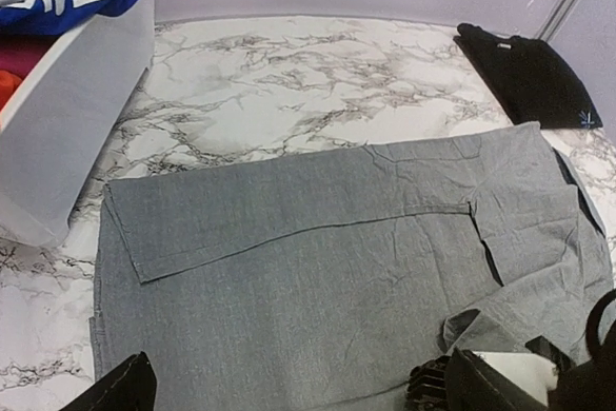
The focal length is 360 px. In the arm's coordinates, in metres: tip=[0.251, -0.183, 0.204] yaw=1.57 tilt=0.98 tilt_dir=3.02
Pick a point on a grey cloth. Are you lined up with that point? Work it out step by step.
Grey cloth: at (284, 287)
Spot straight below the gripper: (262, 383)
Gap right in the image: about 0.018 m
Gap up in the image: about 0.085 m
Image right, in the arm's axes = (cos(yaw), sin(yaw)) = (cos(1.57), sin(1.57)) = (0.001, 1.000)
Image up, in the arm's axes = (-sin(yaw), cos(yaw)) = (-1.000, 0.001)
Move = gap right * image right + gap up * image up = 0.018 * (0.001, 1.000) + 0.085 * (-1.000, 0.001) = (-0.085, 0.018) m
Target = tip + move = (0.251, -0.183) + (-0.085, 0.018) = (0.166, -0.165) m
Length of the move = sqrt((-0.085)^2 + 0.018^2) = 0.087 m
Lined up (within 0.02 m)? 0.087 >= 0.02, so no
